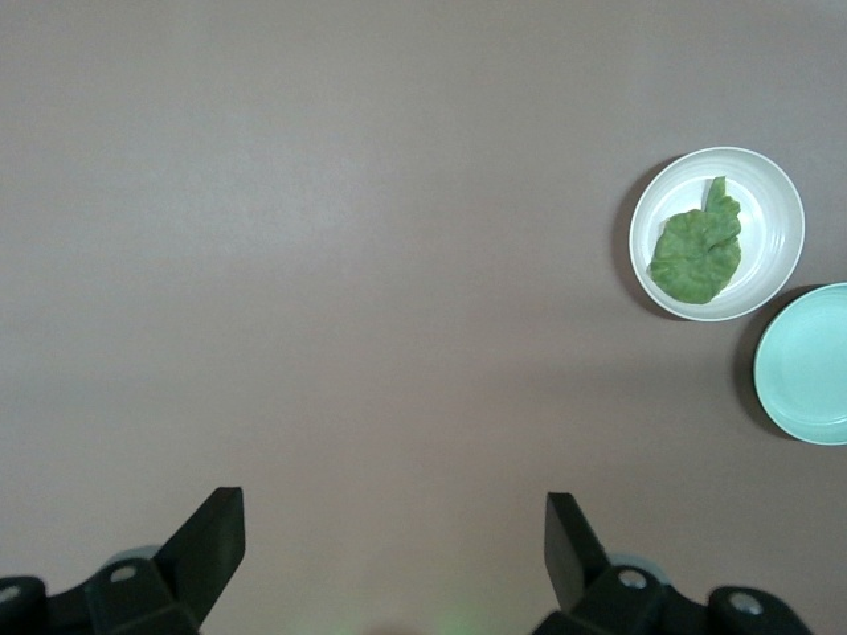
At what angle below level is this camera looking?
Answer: Approx. 81°
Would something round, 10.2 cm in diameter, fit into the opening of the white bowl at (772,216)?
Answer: Yep
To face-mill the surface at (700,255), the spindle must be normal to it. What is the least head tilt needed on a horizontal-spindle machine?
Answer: Approx. 84°
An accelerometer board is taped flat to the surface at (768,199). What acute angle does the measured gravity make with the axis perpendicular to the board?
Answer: Approx. 17°
